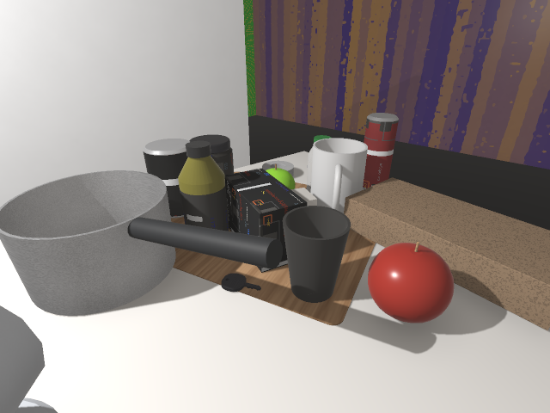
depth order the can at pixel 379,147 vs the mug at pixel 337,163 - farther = The can.
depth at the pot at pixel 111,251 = 12.5 inches.
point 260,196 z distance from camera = 15.5 inches.
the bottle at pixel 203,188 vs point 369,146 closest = The bottle at pixel 203,188.
